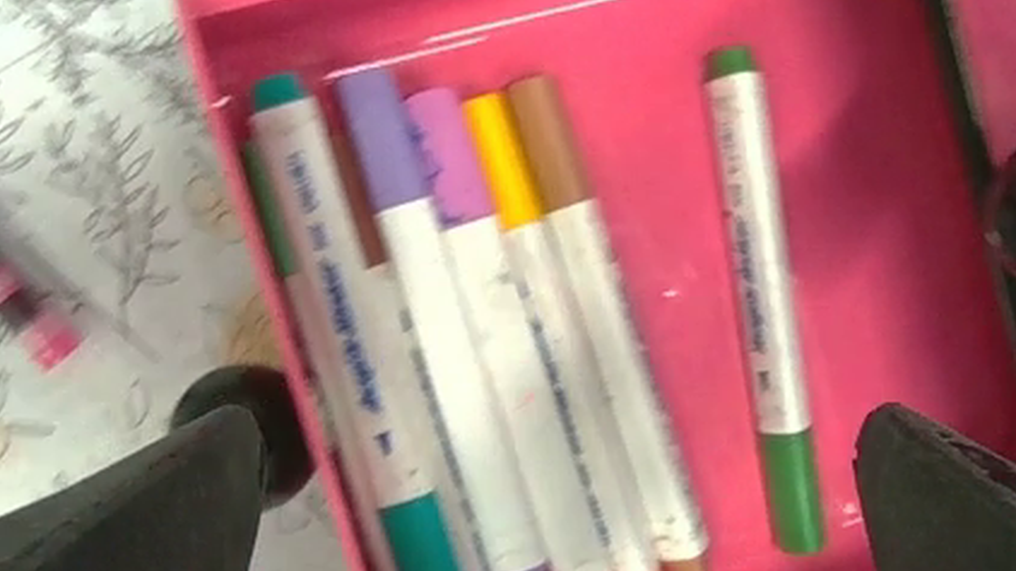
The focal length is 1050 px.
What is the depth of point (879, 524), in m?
0.138
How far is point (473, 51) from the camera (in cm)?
23.6
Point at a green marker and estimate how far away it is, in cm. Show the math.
Location: (735, 83)
Edges: (731, 49), (802, 553)
Apparent span = √((802 - 731)² + (553 - 49)²) = 509 px
Physical span ≈ 12.1 cm
Distance = focal length × physical span / apparent span = 1050 × 12.1 / 509 = 25.0 cm
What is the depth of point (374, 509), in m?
0.217
